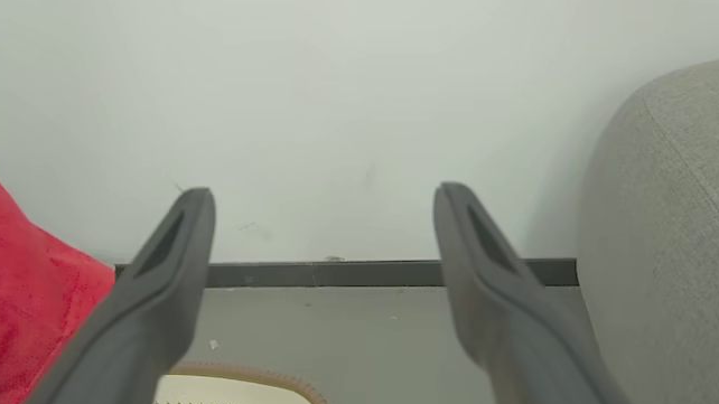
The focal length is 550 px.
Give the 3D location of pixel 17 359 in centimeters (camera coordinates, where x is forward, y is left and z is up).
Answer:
(21.3, 13.9, -6.5)

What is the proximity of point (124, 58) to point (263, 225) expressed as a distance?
281mm

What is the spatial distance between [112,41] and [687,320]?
60.8 centimetres

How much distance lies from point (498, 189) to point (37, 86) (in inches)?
23.17

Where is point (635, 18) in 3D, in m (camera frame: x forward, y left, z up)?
(0.542, -0.256, 0.172)

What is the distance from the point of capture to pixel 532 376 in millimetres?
72

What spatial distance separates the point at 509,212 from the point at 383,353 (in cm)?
23.2

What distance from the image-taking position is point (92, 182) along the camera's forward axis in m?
0.749

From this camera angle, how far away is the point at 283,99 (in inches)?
25.13

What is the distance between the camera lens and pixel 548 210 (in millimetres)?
686

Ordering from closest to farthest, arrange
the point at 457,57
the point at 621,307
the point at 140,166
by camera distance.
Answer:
the point at 621,307, the point at 457,57, the point at 140,166

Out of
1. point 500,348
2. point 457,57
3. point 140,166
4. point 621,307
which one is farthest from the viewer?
point 140,166

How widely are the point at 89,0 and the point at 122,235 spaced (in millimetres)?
353

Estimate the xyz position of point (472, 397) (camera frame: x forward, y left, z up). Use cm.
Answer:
(65.0, -12.4, -21.9)

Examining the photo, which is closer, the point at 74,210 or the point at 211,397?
the point at 211,397

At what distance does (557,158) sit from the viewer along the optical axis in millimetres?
642

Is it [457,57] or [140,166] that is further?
[140,166]

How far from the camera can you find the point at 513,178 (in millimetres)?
664

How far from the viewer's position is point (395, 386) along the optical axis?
672mm

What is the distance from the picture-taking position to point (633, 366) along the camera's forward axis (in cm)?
42.9

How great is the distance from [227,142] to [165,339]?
62.4 centimetres

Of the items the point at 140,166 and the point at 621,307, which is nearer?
the point at 621,307

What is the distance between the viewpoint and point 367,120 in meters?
0.642
